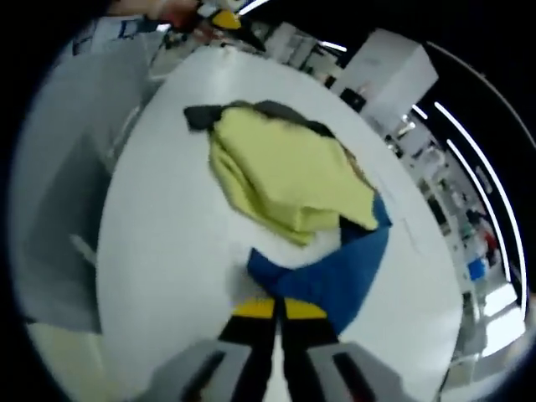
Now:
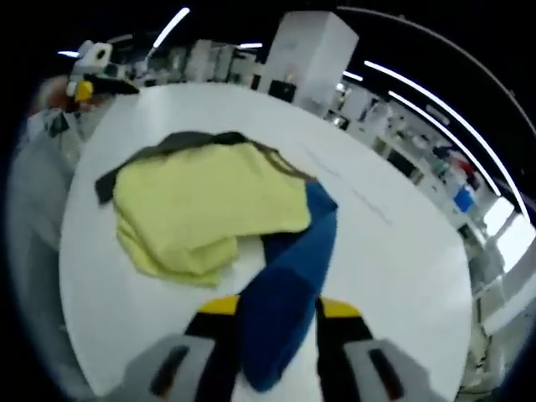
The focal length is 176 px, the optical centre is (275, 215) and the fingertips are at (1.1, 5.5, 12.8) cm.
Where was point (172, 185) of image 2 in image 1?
[274, 145]
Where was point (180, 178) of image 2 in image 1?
[281, 143]
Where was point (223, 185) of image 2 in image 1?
[317, 166]
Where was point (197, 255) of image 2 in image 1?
[303, 213]
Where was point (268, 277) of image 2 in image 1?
[342, 256]
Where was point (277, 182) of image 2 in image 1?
[355, 183]
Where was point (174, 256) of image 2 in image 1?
[287, 206]
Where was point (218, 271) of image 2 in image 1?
[310, 234]
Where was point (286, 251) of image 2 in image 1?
[357, 241]
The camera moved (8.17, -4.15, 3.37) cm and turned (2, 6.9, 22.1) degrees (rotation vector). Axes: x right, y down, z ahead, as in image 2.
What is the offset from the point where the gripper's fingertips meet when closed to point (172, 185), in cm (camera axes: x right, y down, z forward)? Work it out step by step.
Match in image 1: (274, 145)
Lens distortion: too large to triangulate
Estimated depth ≈ 22.8 cm
Right of the camera ≈ -15.4 cm
Down from the camera ≈ -4.6 cm
Offset = (right, down, depth) - fingertips = (-15.4, -4.6, 22.8) - (1.1, 5.5, 12.8) = (-16.5, -10.1, 10.0) cm
Is that point where the fingertips would close? no
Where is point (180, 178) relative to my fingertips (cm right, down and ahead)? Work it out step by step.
Match in image 1: (281, 143)
Lens distortion: too large to triangulate
Estimated depth ≈ 24.3 cm
Right of the camera ≈ -14.9 cm
Down from the camera ≈ -5.8 cm
Offset = (right, down, depth) - fingertips = (-14.9, -5.8, 24.3) - (1.1, 5.5, 12.8) = (-16.0, -11.3, 11.5) cm
Is that point where the fingertips would close? no
